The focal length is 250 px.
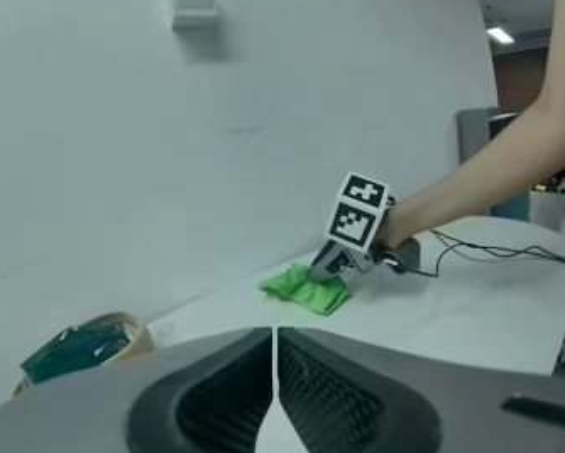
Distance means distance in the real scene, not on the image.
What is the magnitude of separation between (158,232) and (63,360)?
0.266 meters

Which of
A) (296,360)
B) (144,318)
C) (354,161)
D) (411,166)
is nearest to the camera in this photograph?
(296,360)

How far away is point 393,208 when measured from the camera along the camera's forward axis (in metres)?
0.340

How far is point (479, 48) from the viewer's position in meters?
1.121

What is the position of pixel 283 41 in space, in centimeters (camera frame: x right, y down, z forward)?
(0.6, -42.4, 49.6)

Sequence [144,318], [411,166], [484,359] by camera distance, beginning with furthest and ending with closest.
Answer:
[411,166], [144,318], [484,359]

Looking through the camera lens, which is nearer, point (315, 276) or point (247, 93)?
point (315, 276)

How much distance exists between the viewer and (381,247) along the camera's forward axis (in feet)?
1.201

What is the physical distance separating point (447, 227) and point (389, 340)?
0.415 metres

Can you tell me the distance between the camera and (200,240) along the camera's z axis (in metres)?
0.497

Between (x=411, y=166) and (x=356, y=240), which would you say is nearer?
(x=356, y=240)

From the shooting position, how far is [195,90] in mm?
428

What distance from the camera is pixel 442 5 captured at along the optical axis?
2.770 feet

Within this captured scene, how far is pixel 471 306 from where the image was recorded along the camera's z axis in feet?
1.142

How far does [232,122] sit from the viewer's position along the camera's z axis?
18.95 inches

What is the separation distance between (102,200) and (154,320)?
0.847 feet

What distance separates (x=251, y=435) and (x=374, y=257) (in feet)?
0.996

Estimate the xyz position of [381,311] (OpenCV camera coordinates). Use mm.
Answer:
(160, 140, 397)

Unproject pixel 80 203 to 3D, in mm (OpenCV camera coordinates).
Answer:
(-348, -32, 366)

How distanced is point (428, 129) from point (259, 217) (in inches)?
30.46

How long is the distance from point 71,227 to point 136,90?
0.885 ft

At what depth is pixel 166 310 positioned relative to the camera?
483mm

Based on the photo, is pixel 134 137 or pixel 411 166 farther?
pixel 411 166
